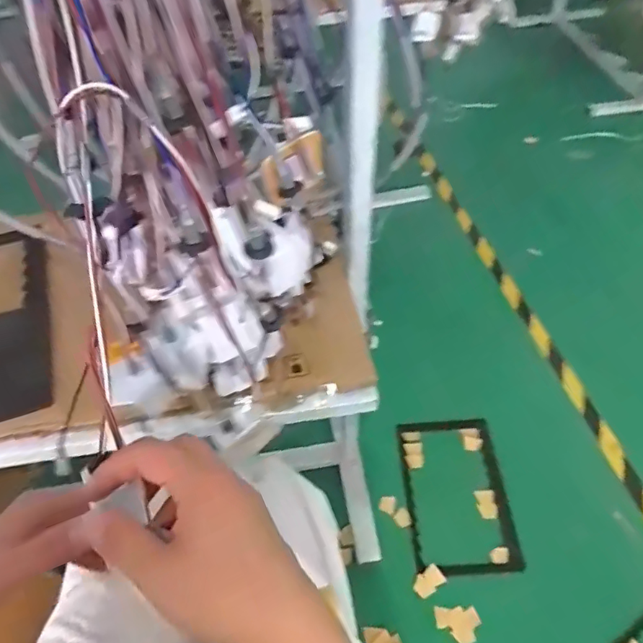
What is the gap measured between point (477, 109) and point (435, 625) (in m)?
1.902

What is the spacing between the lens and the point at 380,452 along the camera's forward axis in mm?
1243

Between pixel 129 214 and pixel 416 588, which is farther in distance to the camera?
pixel 416 588

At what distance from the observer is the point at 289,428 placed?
1.217 meters

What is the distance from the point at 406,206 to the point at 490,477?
96.7 cm

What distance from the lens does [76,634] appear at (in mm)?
527

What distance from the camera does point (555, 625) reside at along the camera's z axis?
1021 millimetres

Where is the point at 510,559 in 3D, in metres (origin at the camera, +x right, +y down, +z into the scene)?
(0.386, 0.488, 1.076)

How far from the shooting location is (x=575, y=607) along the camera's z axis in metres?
1.030

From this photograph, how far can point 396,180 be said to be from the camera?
1944 millimetres

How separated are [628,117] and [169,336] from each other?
2.388 meters

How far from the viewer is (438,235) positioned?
1.719 metres

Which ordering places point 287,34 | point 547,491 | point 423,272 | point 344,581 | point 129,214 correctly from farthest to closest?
point 423,272, point 547,491, point 287,34, point 344,581, point 129,214

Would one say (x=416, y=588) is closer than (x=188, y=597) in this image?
No

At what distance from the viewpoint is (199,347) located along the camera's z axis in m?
0.518

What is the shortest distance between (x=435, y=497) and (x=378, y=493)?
0.127 meters

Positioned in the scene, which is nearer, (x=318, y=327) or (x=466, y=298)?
(x=318, y=327)

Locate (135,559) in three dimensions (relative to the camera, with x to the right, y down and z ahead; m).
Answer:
(-0.092, 0.118, 0.260)

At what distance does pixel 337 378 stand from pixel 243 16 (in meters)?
0.407

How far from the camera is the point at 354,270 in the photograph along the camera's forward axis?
734 mm

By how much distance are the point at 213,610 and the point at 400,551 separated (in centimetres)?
95.5

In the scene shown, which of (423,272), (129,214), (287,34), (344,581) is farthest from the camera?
(423,272)

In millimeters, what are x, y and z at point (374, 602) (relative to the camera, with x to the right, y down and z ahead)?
(105, 555, 1040)
